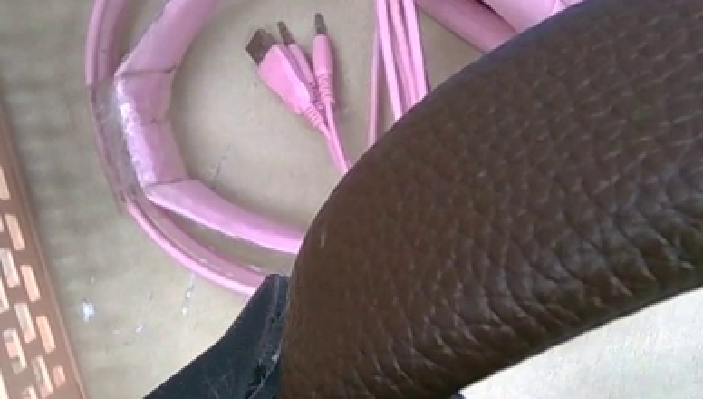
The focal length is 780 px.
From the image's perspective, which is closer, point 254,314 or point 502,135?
point 502,135

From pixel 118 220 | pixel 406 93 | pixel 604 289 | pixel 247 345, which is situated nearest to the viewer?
pixel 604 289

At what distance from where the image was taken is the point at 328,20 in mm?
351

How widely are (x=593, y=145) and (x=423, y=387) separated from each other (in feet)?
0.084

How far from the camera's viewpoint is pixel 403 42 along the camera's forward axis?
0.884 ft

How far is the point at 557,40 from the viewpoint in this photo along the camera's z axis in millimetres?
73

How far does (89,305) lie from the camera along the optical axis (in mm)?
332

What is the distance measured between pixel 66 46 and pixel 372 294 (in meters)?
0.300

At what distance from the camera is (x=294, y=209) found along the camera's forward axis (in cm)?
34.5

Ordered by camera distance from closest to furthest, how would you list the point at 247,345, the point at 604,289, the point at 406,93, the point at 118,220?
the point at 604,289 < the point at 247,345 < the point at 406,93 < the point at 118,220

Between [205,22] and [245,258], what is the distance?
0.345ft

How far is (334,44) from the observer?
1.150ft

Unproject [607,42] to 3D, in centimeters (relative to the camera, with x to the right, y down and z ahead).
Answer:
(2.3, -1.4, 6.9)

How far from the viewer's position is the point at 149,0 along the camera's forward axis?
1.114 feet

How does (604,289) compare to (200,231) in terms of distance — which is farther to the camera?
(200,231)

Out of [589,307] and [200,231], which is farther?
[200,231]

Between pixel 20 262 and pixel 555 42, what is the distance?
0.888 feet

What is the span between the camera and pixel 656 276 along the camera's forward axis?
0.062m

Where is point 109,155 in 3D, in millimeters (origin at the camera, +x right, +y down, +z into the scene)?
(-93, -17, 301)

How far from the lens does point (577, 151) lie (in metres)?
0.065

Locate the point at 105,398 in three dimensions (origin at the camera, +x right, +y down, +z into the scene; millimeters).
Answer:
(-103, 83, 333)

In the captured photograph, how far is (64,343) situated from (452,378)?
0.289 m

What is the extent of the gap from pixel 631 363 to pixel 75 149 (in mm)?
270
